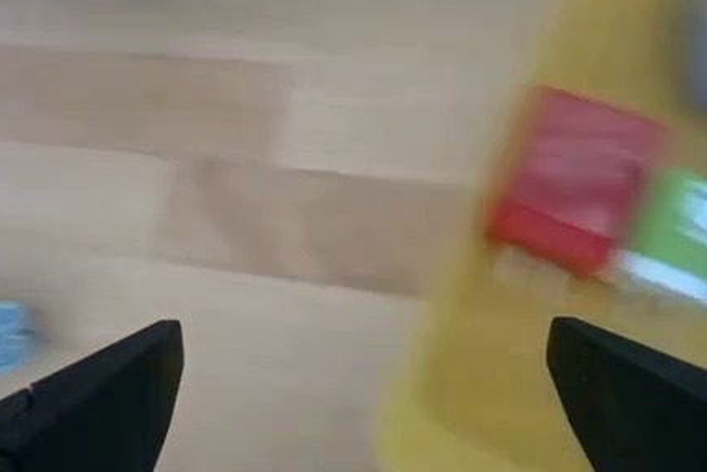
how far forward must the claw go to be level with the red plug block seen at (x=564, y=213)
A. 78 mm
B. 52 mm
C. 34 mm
A.
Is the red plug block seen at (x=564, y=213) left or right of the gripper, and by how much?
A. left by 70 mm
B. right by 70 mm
B.
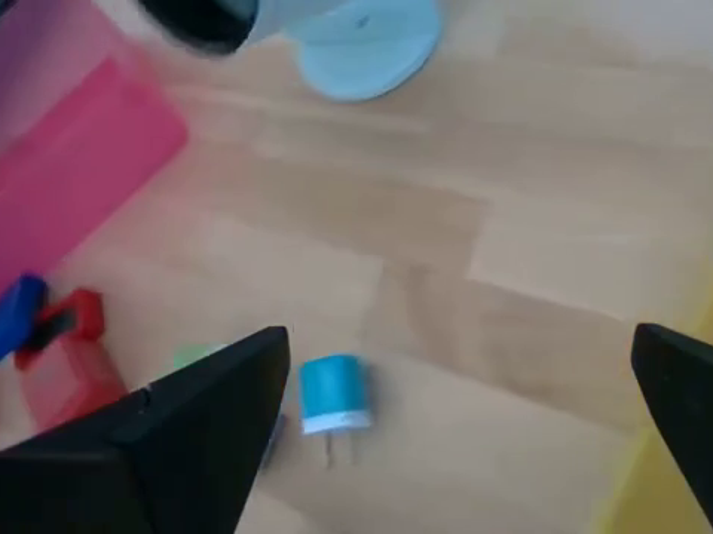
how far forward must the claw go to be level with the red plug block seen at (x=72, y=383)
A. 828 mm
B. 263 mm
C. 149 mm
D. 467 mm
C.
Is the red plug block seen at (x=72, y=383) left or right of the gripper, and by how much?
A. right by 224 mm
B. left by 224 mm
B.
